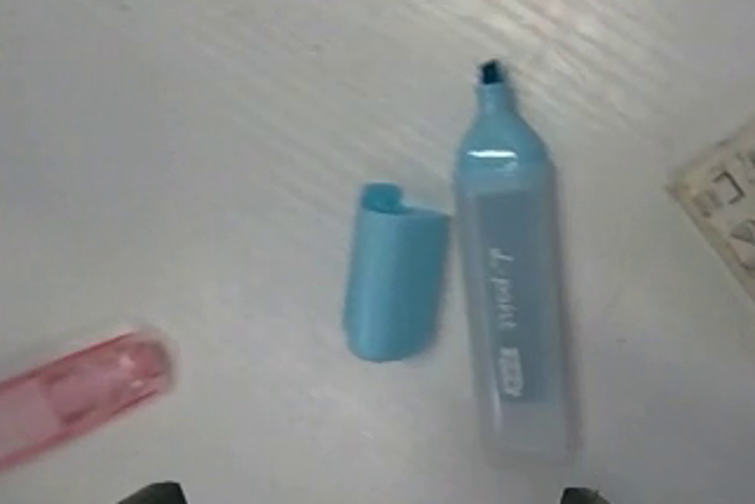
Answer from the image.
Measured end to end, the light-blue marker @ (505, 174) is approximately 10 centimeters.
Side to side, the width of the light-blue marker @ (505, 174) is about 2 centimeters.
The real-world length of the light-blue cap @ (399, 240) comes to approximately 4 centimeters.
